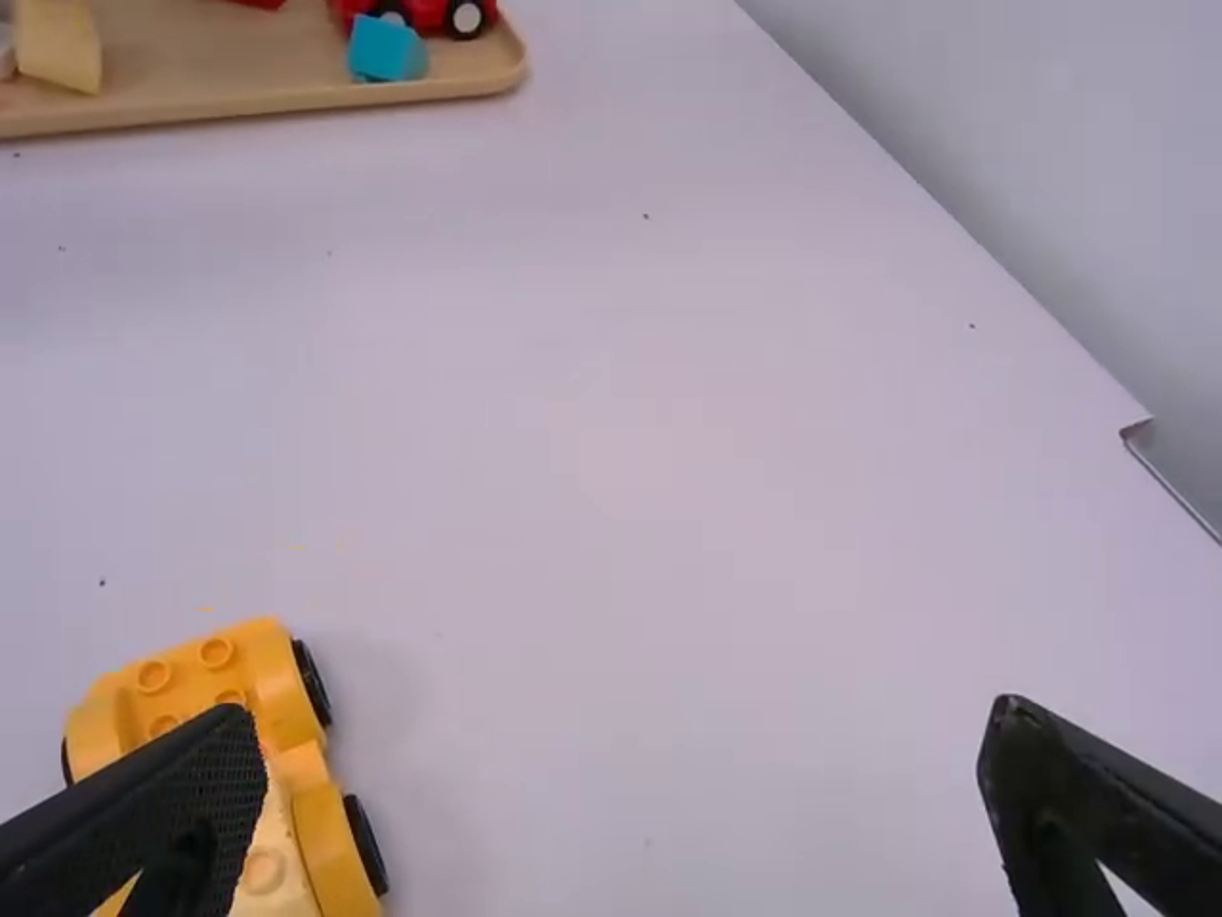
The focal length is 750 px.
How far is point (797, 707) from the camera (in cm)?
24.7
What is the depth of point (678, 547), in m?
0.276
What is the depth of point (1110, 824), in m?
0.070
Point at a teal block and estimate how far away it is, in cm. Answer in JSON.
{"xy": [388, 50], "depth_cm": 40.0}
